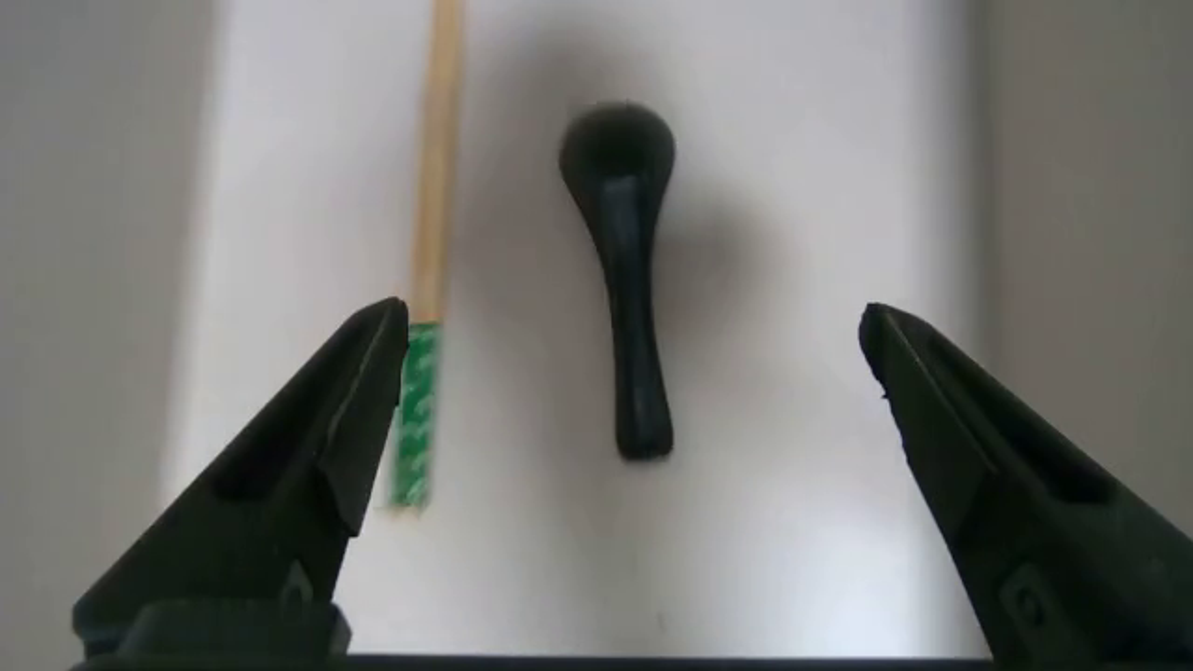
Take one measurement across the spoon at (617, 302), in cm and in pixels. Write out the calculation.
Physical span ≈ 13.4 cm
Edge pixels: (617, 103), (617, 437)
Span in the image = 437 - 103 = 334 px
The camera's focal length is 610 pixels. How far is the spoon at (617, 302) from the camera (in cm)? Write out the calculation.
Distance from the camera = focal length * physical span / span in the image = 610 * 13.4 / 334 = 24.5 cm
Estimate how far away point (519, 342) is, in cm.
26.0
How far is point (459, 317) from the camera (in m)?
0.260
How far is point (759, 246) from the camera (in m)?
0.259
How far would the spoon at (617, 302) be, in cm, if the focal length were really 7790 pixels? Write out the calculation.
Distance from the camera = focal length * physical span / span in the image = 7790 * 13.4 / 334 = 312.5 cm
